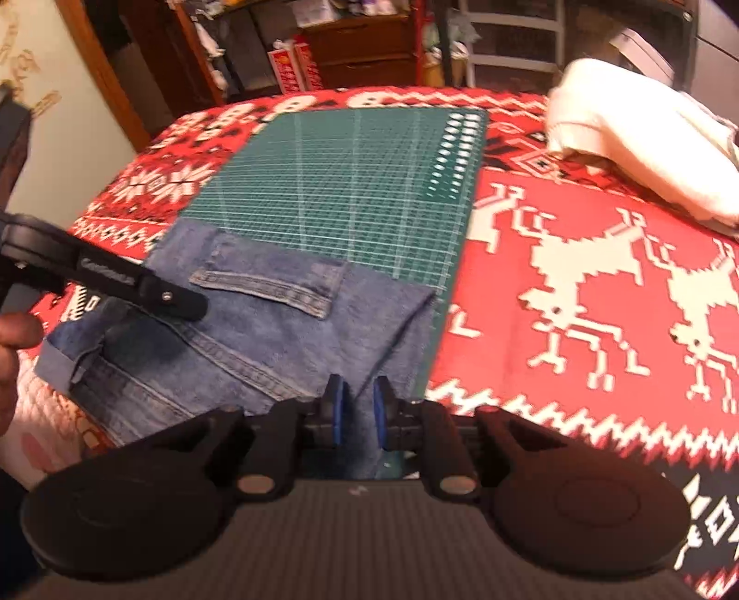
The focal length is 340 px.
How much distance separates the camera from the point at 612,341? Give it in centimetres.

It's about 16.3 centimetres away.

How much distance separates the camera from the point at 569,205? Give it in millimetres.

Depth: 232 millimetres.

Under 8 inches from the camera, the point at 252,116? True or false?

False

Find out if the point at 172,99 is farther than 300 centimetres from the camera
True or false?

False

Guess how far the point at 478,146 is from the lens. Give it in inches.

Approximately 11.8 inches.

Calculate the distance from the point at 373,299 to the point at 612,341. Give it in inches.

Around 5.9 inches, point to point.

